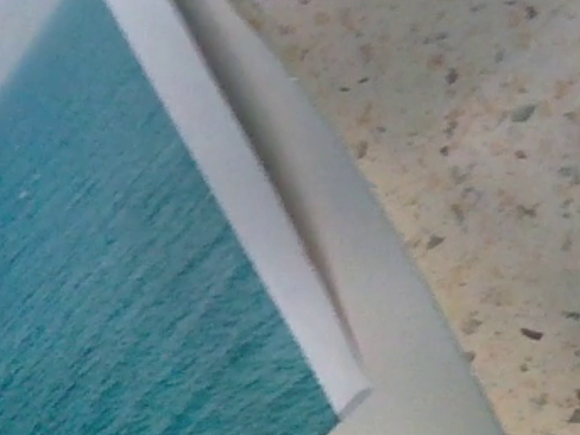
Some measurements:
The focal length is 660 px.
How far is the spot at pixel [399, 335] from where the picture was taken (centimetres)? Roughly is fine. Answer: 12
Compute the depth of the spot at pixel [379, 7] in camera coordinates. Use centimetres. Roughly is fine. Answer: 12
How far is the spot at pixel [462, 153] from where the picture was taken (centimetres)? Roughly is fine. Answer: 11
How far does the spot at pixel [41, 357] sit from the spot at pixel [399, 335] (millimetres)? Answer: 107
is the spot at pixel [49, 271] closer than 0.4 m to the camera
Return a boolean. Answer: true
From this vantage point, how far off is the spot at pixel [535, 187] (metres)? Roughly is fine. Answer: 0.11
